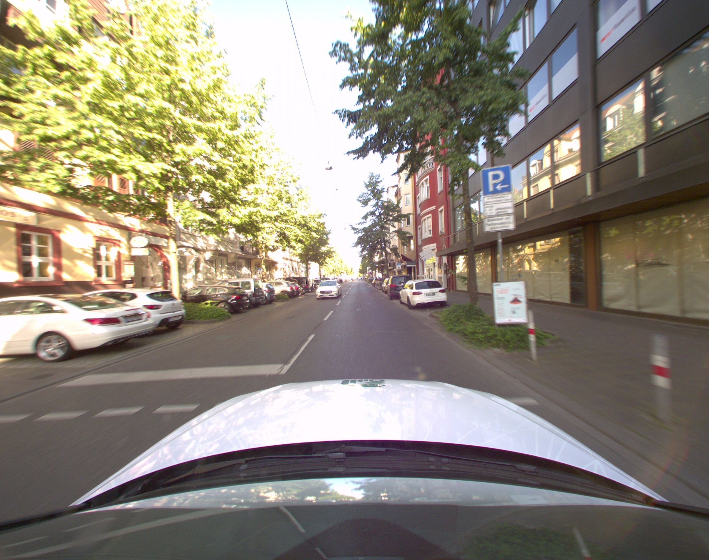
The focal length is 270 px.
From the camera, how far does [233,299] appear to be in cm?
1253

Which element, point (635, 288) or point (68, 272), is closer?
point (635, 288)

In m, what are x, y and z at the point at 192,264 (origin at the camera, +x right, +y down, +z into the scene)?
(-12.49, -1.06, 19.88)

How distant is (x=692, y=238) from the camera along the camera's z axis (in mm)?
5883

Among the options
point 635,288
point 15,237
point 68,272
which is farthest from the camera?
point 68,272

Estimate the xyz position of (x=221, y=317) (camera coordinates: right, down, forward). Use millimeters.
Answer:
(-5750, 1625, 11075)

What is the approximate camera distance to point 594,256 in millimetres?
8285

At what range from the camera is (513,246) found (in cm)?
1260

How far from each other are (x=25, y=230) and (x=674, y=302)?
20.5 metres

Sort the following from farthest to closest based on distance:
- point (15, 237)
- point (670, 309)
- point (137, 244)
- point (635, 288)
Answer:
point (137, 244)
point (15, 237)
point (635, 288)
point (670, 309)

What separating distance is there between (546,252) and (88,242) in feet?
65.8

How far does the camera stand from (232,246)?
24793 millimetres

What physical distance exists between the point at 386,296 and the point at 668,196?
17559 mm

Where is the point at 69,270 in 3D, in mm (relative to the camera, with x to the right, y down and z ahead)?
(-12540, -323, 11462)

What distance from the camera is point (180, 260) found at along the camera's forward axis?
19.6 metres

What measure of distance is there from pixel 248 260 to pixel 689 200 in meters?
31.4

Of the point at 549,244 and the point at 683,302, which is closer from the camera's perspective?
the point at 683,302

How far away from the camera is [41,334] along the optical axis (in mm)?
5645

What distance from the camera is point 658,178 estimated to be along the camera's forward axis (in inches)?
206

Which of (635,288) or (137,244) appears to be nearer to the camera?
(635,288)

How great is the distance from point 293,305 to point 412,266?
22.1 m

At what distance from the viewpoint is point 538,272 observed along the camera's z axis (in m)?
10.9

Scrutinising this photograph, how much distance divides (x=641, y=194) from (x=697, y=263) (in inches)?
81.2
